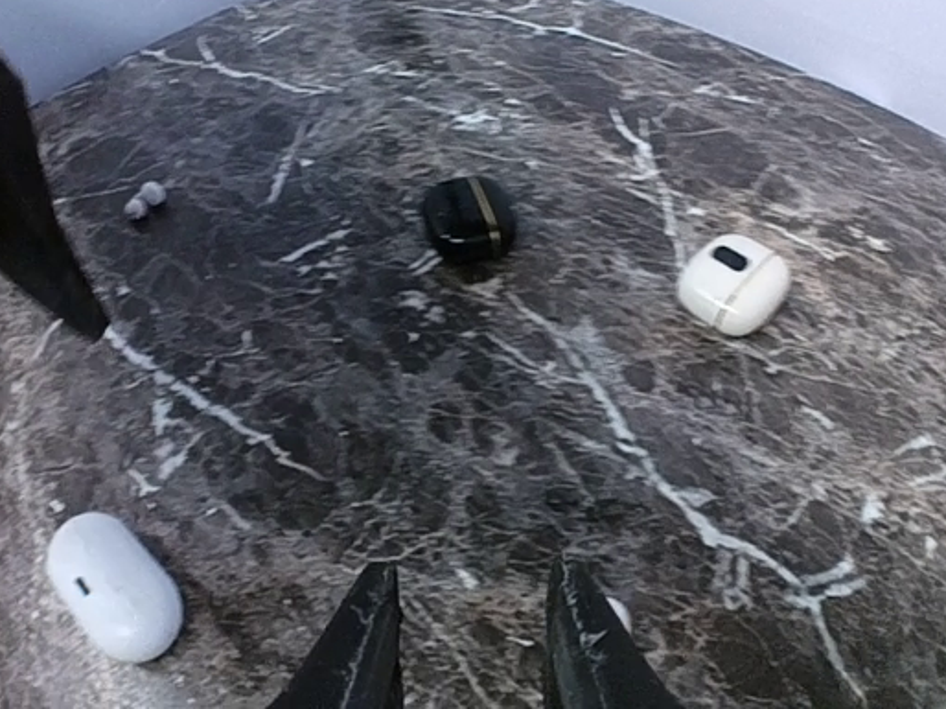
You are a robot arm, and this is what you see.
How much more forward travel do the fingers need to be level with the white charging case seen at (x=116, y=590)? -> 49 mm
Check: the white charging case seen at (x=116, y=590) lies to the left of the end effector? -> Yes
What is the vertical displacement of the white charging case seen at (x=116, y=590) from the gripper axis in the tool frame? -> Down by 90 mm
